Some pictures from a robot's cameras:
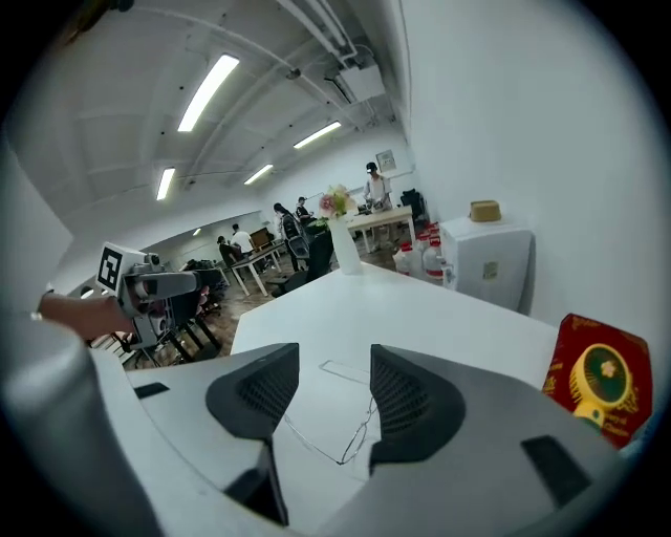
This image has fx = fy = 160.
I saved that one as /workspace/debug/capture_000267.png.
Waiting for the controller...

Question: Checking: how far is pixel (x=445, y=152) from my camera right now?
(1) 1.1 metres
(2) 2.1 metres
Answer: (1)

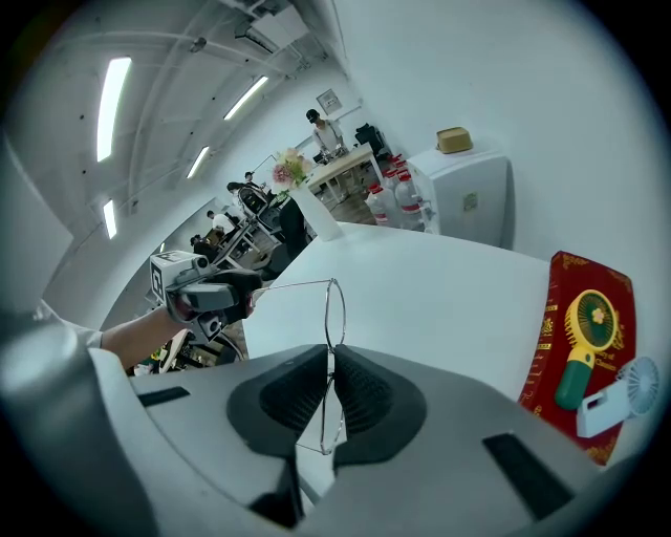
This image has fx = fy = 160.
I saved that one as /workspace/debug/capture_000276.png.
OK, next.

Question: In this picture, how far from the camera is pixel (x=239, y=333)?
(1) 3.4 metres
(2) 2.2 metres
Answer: (2)

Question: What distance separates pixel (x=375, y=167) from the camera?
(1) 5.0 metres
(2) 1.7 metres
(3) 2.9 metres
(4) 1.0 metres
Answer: (2)

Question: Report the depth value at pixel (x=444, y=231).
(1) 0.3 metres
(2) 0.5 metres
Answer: (2)

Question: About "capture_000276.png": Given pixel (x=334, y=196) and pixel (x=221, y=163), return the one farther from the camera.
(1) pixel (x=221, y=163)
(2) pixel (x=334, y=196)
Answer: (1)

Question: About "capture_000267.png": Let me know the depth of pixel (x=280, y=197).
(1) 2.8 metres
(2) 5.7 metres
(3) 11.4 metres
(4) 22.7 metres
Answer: (2)

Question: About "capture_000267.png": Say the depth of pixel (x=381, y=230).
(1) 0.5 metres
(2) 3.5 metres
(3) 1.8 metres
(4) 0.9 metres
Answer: (2)

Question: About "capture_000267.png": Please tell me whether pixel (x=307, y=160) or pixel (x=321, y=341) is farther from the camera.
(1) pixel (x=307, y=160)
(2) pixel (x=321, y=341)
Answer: (1)

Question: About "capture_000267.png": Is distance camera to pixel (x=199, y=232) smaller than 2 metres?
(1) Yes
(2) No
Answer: (2)

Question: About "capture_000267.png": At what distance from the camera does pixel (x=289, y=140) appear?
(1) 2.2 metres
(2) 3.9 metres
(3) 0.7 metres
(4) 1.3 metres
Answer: (2)

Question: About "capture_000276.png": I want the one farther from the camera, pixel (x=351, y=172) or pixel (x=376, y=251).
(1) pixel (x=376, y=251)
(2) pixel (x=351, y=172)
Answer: (2)

